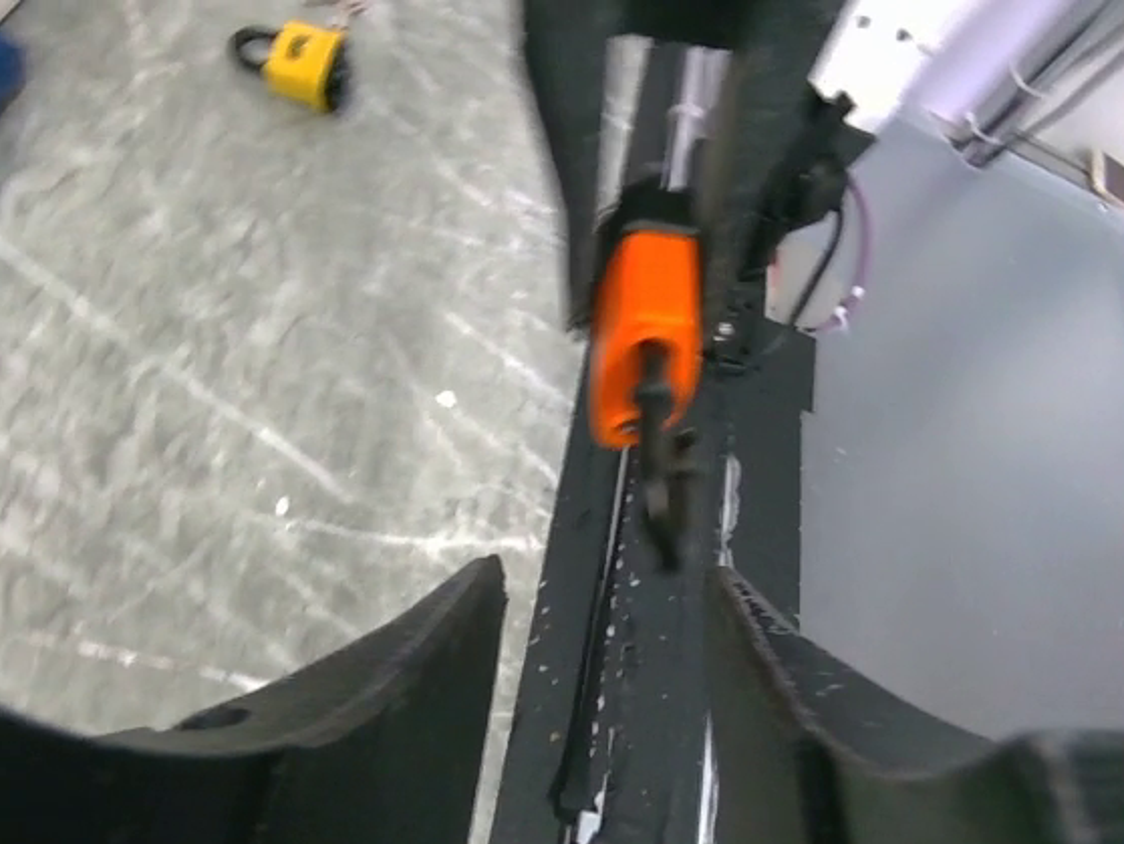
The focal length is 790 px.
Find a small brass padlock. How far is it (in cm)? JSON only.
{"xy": [303, 61], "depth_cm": 47.2}
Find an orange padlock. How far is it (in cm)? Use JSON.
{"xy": [643, 339], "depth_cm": 15.5}
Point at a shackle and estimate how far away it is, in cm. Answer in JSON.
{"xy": [663, 486], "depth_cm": 13.9}
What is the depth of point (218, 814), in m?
0.049
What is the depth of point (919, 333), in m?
0.617
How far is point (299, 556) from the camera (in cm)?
37.9
